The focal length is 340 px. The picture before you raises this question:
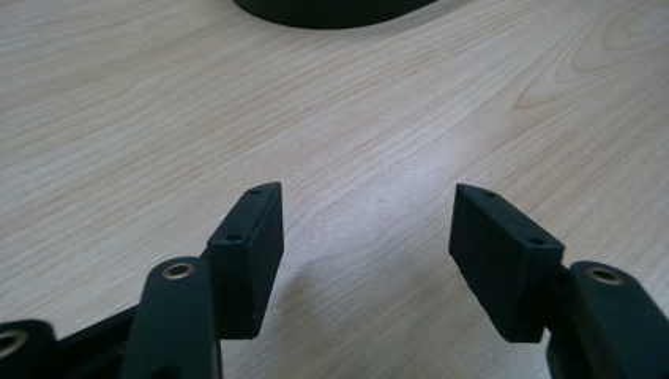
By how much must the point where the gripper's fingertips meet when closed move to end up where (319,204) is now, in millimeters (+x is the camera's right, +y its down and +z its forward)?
(-16, -1, 20)

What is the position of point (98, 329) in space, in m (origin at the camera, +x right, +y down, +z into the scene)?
(-0.042, 0.025, 0.061)

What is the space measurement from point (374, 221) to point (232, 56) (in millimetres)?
126

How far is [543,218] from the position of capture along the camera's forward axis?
0.414 ft

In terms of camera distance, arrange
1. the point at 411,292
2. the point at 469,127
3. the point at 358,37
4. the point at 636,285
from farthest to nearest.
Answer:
the point at 358,37
the point at 469,127
the point at 411,292
the point at 636,285

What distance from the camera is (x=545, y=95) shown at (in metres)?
0.164

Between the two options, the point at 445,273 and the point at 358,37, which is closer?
the point at 445,273

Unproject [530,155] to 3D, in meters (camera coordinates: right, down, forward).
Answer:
(0.083, -0.014, 0.143)

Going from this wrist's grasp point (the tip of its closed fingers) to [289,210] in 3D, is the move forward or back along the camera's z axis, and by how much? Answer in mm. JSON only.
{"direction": "forward", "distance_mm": 19}

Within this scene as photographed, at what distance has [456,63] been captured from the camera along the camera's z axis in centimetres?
17.9

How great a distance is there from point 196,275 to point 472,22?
20.8 cm

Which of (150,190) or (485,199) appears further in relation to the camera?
(150,190)

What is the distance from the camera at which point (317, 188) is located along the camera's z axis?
0.449 feet

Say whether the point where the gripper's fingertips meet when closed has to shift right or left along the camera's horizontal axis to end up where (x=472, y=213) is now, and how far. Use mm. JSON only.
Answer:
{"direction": "right", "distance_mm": 25}

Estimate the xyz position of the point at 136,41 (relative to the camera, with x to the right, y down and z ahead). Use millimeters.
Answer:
(-115, -86, 199)

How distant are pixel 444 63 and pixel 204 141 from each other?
127mm

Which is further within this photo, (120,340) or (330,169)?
(330,169)

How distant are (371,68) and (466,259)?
0.119 meters

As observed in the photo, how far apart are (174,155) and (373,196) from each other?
0.289 ft

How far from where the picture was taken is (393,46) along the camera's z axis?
18.9 cm

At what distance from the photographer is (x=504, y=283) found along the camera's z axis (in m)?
0.074

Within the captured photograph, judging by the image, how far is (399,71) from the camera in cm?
17.6

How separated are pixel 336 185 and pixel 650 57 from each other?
0.181m

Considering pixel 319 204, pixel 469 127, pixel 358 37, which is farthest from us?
pixel 358 37

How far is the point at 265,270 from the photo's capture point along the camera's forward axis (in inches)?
3.19

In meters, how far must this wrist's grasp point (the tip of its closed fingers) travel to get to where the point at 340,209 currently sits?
0.020

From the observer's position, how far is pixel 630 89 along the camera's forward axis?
0.164 meters
